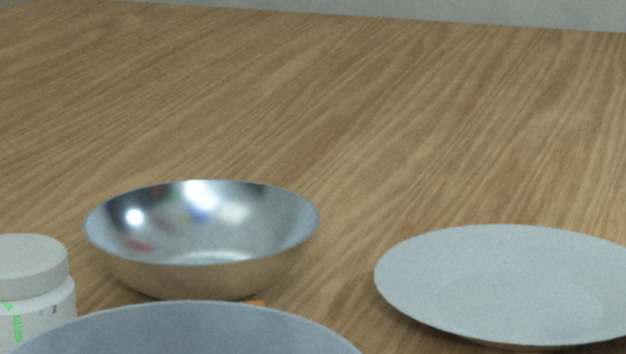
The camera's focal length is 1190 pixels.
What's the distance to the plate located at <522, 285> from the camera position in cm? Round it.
81
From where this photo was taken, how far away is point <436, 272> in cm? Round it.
82
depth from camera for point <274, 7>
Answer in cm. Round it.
172
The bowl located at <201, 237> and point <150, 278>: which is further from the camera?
bowl located at <201, 237>
